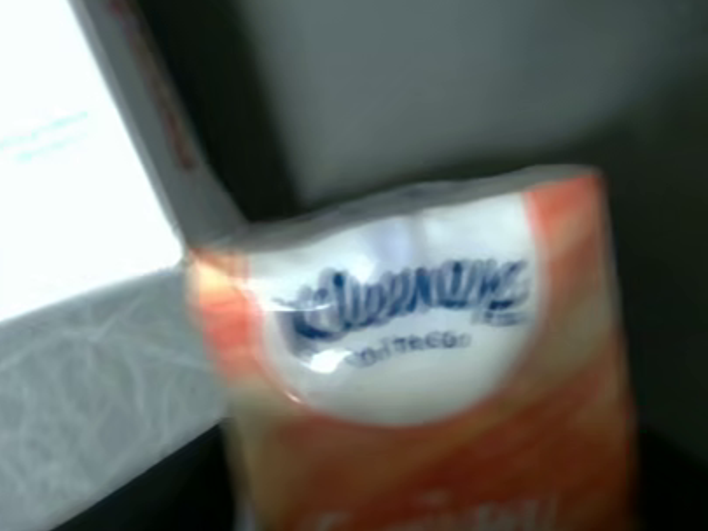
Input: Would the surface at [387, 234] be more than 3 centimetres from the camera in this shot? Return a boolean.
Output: True
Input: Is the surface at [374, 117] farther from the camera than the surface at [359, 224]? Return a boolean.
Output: True
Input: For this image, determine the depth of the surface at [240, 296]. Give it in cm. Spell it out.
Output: Seven centimetres.
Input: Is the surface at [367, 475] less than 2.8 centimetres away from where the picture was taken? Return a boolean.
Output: False
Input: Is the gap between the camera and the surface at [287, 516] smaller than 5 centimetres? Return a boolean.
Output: False
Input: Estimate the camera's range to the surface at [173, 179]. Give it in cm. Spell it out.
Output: Eight centimetres.
